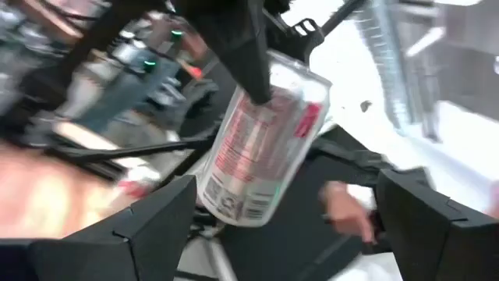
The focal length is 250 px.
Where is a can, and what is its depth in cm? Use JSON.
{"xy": [267, 133], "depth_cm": 15.6}
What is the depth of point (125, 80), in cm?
169.2
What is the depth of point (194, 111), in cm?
297.4
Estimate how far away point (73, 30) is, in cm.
130.3
